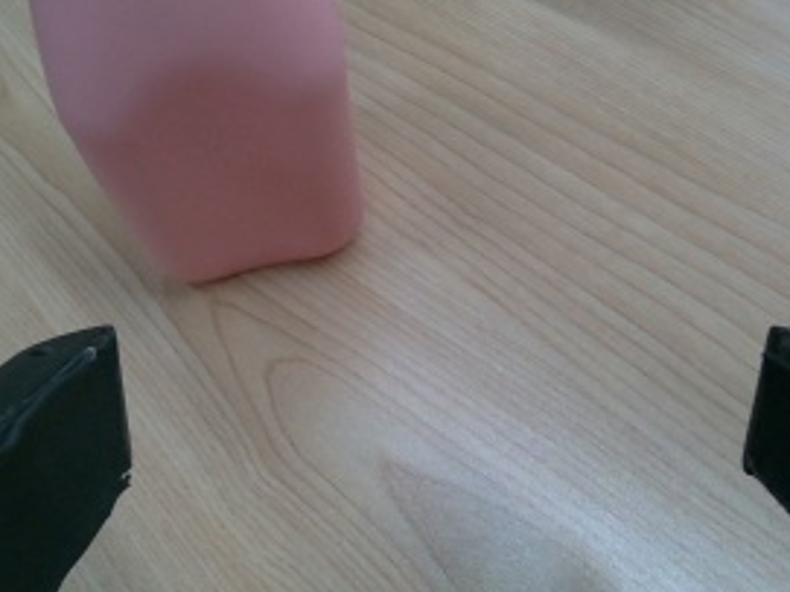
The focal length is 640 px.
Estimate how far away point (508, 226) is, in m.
0.195
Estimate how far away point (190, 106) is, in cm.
13.7
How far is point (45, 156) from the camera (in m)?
0.230
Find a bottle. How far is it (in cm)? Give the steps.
Pixel: (202, 109)
Opposite edges: (65, 126), (349, 94)
Span in pixels = √((349 - 65)² + (126 - 94)²) = 286 px
Real span ≈ 6.3 cm
Depth = focal length · real span / span in pixels = 640 · 6.3 / 286 = 14.1 cm
